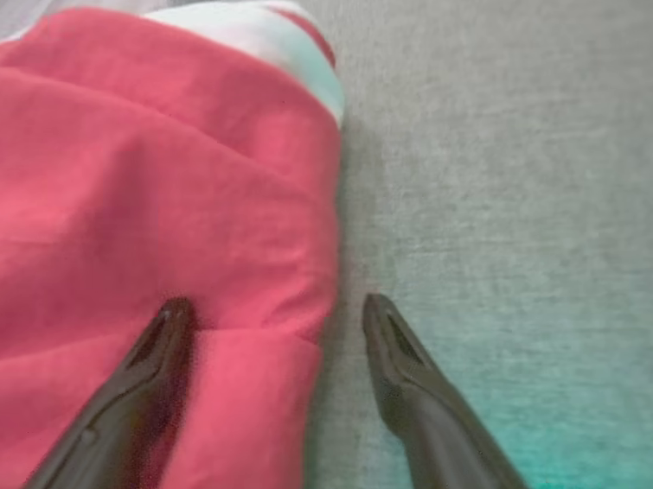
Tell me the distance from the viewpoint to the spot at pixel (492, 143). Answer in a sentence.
The camera is separated from the spot at pixel (492, 143) by 12.7 centimeters.
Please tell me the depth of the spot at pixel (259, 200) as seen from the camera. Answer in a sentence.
From the lens, the spot at pixel (259, 200) is about 9.6 centimeters away.
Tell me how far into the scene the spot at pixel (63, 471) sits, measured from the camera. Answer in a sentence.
The estimated depth of the spot at pixel (63, 471) from the camera is 5.8 centimeters.
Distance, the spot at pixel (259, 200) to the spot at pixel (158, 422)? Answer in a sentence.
In the real scene, the spot at pixel (259, 200) and the spot at pixel (158, 422) are separated by 5.2 centimeters, point to point.
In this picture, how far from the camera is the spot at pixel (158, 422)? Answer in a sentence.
The camera sees the spot at pixel (158, 422) at a depth of 7.8 centimeters.
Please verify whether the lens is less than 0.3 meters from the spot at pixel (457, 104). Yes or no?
yes
